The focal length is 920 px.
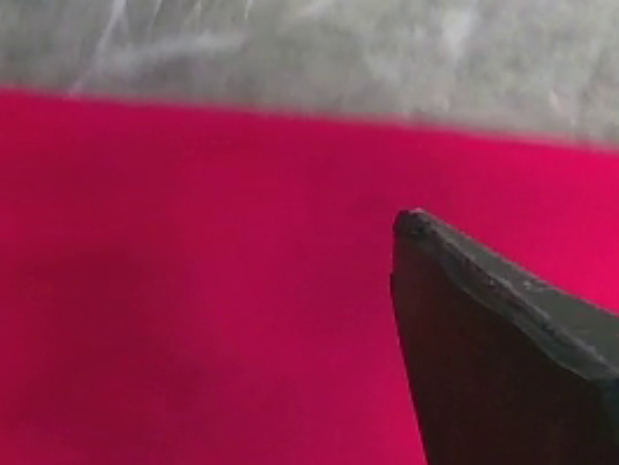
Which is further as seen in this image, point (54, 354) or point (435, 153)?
point (435, 153)

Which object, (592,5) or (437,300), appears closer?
(437,300)

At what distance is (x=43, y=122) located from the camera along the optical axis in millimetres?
158

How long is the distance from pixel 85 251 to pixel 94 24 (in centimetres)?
4.2

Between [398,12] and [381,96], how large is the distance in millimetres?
17

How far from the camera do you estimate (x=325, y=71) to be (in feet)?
0.60

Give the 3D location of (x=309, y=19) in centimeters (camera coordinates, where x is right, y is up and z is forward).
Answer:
(0.0, 4.2, 17.8)

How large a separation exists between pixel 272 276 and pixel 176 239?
0.072ft

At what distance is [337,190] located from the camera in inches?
7.34

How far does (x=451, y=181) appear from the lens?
0.20 metres

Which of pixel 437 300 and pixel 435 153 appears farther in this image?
pixel 435 153

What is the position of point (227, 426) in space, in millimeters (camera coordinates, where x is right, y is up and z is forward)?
(-17, -38, 189)

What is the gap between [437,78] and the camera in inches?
7.68

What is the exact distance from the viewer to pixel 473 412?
4.65 inches

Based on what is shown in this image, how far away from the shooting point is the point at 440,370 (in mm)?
132

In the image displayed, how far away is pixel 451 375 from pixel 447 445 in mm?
10

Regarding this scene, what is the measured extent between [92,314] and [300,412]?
0.165ft

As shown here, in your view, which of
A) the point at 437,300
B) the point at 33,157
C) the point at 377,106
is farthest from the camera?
the point at 377,106

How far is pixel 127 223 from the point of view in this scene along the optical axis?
16.8 cm

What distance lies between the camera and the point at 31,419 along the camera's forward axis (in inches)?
6.71

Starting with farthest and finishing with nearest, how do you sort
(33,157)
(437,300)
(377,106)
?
(377,106) → (33,157) → (437,300)

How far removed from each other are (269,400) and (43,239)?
5.9cm

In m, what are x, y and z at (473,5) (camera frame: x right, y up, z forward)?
(0.034, 0.048, 0.194)
